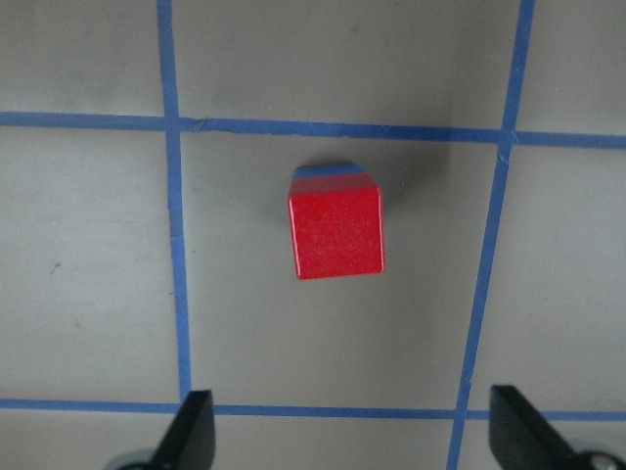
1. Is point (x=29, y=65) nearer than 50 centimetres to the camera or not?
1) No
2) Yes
2
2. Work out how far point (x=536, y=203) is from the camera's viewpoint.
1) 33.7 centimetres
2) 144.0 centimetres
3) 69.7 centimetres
1
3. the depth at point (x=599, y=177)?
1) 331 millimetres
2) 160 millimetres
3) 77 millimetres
1
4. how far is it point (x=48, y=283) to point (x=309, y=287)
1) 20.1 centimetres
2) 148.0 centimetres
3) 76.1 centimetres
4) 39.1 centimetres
1
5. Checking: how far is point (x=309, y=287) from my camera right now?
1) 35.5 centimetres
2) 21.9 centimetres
1
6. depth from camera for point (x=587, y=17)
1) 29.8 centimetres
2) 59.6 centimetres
1
